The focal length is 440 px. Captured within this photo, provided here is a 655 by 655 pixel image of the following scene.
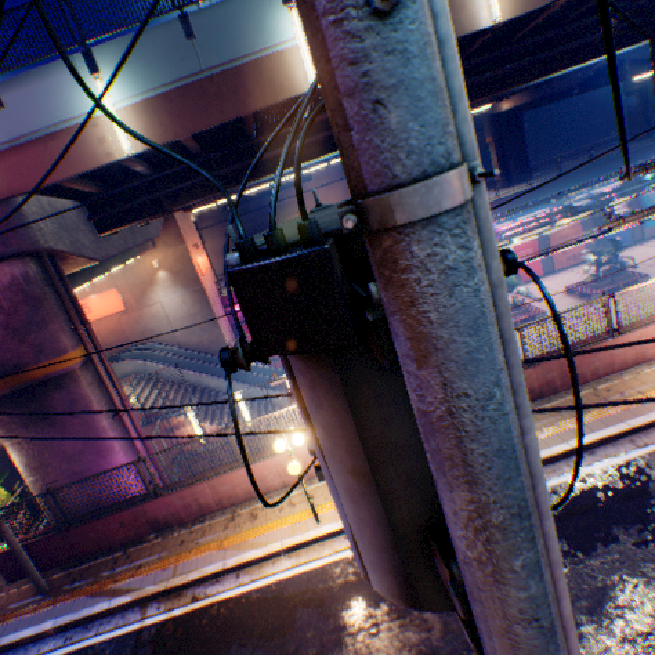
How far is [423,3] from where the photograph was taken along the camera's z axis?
0.70 meters

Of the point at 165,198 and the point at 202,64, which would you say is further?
the point at 165,198

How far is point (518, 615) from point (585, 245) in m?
41.4

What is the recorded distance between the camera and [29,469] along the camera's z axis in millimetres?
12265

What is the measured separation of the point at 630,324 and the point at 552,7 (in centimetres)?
868

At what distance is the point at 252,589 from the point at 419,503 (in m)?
9.40

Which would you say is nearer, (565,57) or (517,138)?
(565,57)

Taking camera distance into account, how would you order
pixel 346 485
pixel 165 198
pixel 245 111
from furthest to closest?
pixel 165 198
pixel 245 111
pixel 346 485

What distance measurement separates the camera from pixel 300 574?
9.45 m

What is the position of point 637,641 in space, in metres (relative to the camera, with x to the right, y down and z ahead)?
(4.40, 4.50, 6.84)

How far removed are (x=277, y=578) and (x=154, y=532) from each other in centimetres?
414

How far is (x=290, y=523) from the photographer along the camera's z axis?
34.8ft

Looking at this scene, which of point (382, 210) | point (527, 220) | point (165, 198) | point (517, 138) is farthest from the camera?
point (517, 138)

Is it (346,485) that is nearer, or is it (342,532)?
(346,485)

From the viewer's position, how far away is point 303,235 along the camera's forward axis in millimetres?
1216

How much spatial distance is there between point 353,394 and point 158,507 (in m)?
11.8

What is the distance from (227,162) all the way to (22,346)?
332 inches

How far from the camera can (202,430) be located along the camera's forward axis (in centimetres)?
2233

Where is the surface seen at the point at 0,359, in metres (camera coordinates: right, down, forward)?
(-8.81, 0.87, 11.19)

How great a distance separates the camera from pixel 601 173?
35.2 meters

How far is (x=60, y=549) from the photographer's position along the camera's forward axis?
11312 millimetres

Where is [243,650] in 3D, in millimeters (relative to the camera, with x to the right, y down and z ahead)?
(-1590, 5986, 8222)

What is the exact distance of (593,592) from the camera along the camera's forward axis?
7.62 metres
